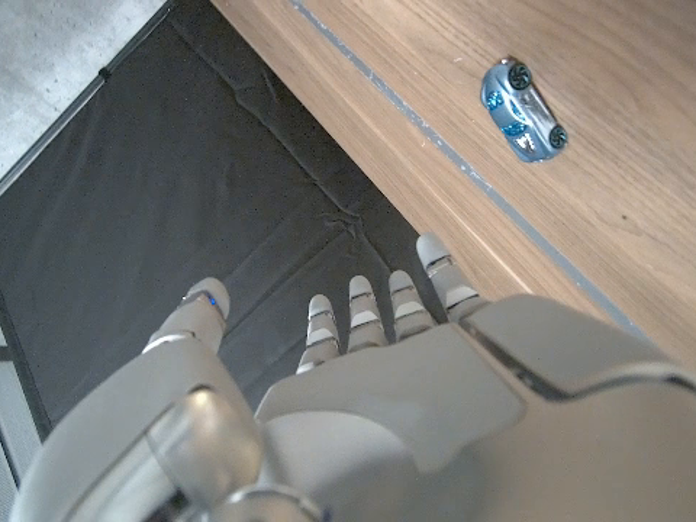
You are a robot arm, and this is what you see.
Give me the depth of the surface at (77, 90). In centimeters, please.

~88.9 centimetres

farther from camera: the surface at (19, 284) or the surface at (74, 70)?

The surface at (74, 70)

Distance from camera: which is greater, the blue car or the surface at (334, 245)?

The surface at (334, 245)

